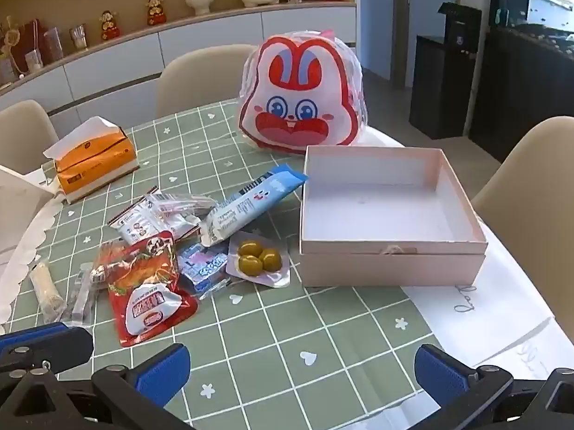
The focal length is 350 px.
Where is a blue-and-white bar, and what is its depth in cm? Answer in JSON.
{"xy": [250, 204], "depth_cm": 40.6}
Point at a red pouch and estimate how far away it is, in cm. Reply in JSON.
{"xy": [146, 294], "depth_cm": 35.2}
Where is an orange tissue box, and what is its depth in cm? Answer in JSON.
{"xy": [95, 162], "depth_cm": 52.1}
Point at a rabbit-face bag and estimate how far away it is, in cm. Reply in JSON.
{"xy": [299, 94], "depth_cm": 49.3}
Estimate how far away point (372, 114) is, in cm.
248.4
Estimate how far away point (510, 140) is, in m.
1.895
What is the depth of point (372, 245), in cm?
33.2
